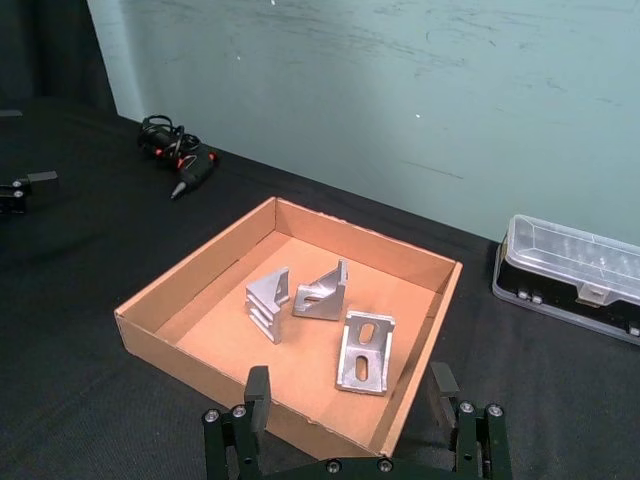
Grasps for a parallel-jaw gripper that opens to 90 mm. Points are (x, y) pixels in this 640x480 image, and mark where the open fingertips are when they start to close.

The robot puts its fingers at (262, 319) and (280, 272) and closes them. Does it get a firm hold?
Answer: No

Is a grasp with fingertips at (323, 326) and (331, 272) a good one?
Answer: Yes

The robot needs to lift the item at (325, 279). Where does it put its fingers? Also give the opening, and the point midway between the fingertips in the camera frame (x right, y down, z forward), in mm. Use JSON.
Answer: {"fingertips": [[286, 299], [360, 290]], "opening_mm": 67, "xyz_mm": [4, 46, 338]}

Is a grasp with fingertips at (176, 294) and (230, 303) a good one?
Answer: No

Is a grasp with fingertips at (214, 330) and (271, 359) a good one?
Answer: No

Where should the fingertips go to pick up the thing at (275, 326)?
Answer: [[233, 307], [290, 315]]

